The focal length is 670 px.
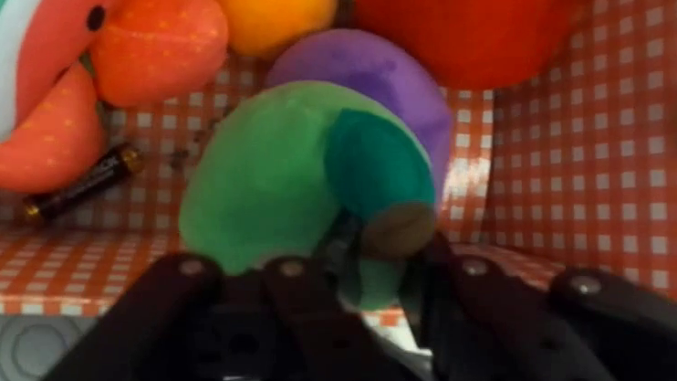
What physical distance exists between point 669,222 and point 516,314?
0.136 m

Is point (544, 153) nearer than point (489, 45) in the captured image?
No

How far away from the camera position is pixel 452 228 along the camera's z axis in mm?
307

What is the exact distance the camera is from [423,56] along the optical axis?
9.70 inches

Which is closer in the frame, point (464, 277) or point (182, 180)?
point (464, 277)

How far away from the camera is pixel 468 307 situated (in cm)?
11.8

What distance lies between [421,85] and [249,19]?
71 millimetres

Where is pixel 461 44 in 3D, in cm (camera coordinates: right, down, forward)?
(4.1, -5.0, 23.2)

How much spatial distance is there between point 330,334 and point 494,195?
0.721 ft

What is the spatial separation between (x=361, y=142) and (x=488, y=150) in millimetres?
167

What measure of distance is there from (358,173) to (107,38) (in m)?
0.121

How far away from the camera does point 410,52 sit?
0.814 feet

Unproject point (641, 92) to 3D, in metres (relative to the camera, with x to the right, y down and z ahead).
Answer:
(0.101, -0.033, 0.240)

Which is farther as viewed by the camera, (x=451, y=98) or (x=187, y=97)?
(x=451, y=98)

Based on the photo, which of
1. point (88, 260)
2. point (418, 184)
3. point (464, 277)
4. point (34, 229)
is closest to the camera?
point (464, 277)

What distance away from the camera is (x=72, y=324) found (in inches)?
10.00

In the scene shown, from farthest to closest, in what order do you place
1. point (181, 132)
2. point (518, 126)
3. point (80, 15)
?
point (518, 126), point (181, 132), point (80, 15)

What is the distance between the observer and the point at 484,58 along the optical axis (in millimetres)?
232

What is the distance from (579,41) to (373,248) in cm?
16.6

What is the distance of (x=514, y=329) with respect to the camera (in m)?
0.106

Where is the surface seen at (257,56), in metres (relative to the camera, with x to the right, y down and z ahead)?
(-0.033, -0.056, 0.273)

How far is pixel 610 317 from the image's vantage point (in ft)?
0.392

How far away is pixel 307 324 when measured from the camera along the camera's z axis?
4.18 inches
